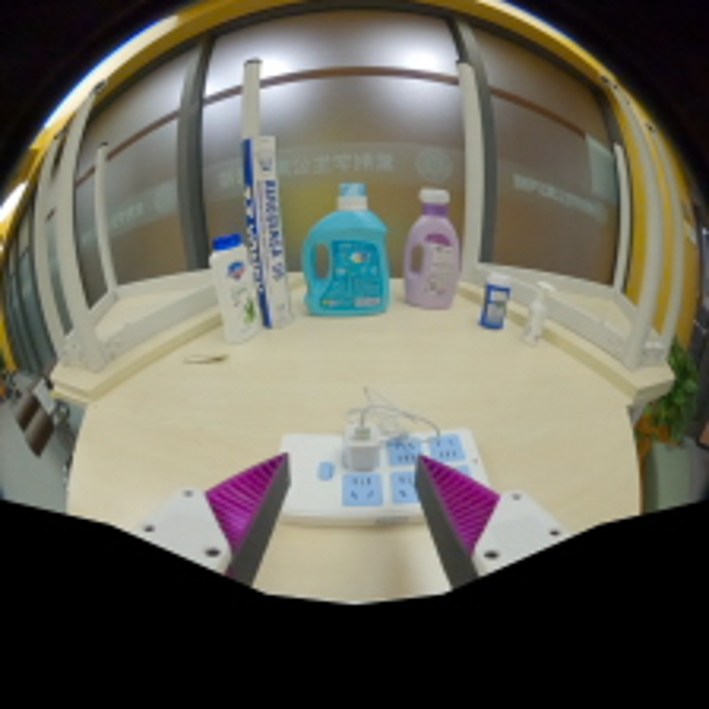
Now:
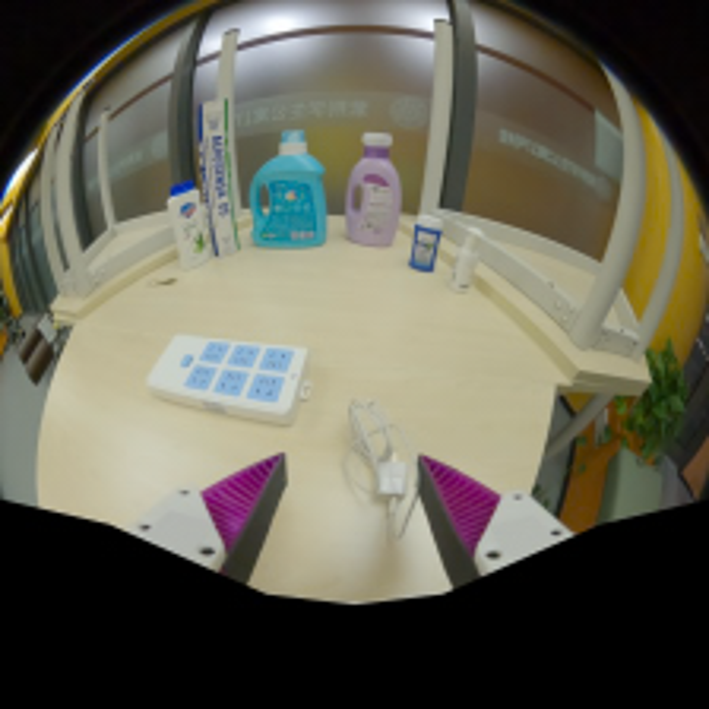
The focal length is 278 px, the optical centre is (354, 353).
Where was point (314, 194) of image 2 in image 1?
[380, 256]
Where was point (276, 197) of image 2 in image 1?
[339, 259]
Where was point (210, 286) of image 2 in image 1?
[281, 364]
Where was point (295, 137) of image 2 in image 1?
[355, 191]
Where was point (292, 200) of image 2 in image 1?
[359, 262]
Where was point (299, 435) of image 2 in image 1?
hidden
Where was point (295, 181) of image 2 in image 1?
[360, 241]
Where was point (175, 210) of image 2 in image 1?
[222, 269]
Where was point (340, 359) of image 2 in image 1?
[483, 431]
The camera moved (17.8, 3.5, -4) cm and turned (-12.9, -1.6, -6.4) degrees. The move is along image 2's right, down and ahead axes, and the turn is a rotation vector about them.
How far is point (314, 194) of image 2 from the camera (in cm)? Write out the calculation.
Same point in image 1: (380, 256)
Lens distortion: too large to triangulate
Depth ≈ 51.3 cm
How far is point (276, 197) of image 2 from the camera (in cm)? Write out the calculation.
Same point in image 1: (339, 259)
Lens distortion: too large to triangulate
Depth ≈ 51.0 cm
